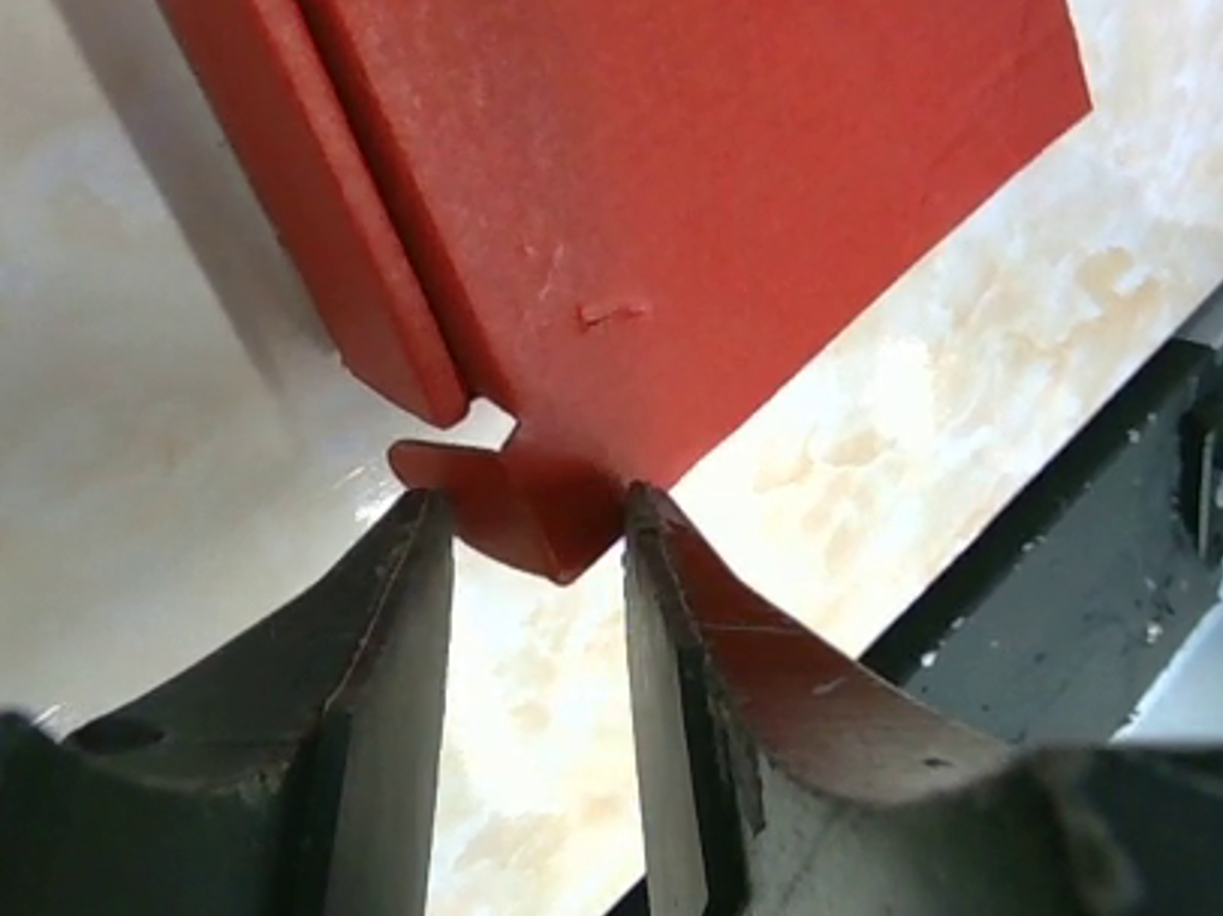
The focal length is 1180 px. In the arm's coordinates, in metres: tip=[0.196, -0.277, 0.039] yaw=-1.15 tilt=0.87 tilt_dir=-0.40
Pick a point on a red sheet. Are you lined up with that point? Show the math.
Red sheet: at (616, 10)
Going straight down, the gripper lands at: (534, 518)
Gap right in the picture ~ 0.009 m
Gap up in the picture ~ 0.062 m
Picture right, in the arm's axes = (cos(yaw), sin(yaw)) = (cos(-1.15), sin(-1.15)) = (0.408, -0.913)
Picture up, in the arm's axes = (-sin(yaw), cos(yaw)) = (0.913, 0.408)
Move = gap right * picture right + gap up * picture up = 0.009 * (0.408, -0.913) + 0.062 * (0.913, 0.408) = (0.060, 0.017) m
Goal = tip + move = (0.196, -0.277) + (0.060, 0.017) = (0.256, -0.260) m
Distance to move = sqrt(0.060**2 + 0.017**2) = 0.062 m
Lined up (within 0.02 m)? 0.062 >= 0.02, so no
